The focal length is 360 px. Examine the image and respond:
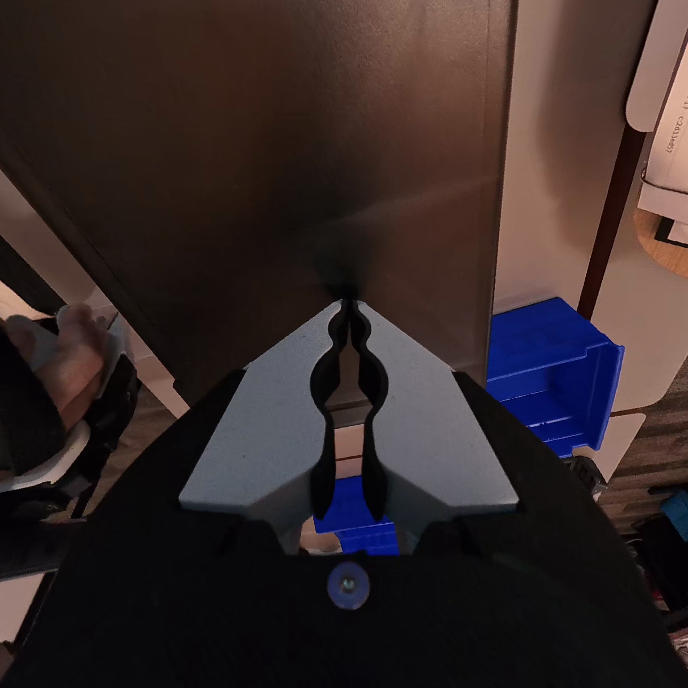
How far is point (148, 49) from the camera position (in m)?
0.09

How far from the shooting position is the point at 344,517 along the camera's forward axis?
0.67 meters

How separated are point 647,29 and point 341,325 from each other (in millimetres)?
349

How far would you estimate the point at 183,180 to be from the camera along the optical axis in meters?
0.12

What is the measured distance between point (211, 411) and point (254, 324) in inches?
3.13

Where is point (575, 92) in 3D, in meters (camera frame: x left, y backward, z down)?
(-0.188, -0.285, -0.204)

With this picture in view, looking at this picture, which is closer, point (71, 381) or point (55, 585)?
point (55, 585)

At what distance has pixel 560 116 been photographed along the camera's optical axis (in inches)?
11.64

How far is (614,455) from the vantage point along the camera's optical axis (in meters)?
0.72

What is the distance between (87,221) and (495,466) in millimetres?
145

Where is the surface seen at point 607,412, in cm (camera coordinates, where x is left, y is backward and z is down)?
(-30.9, -42.0, 8.1)

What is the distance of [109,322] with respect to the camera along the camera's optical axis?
0.28 m

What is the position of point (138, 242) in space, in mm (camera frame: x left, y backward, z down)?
(74, -129, -37)

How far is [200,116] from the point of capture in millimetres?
104

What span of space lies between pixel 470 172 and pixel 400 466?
0.10 m

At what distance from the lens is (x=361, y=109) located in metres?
0.10

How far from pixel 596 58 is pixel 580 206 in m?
0.12

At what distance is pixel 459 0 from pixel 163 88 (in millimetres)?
82

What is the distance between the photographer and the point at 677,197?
22.6 cm

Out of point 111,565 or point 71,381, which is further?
point 71,381
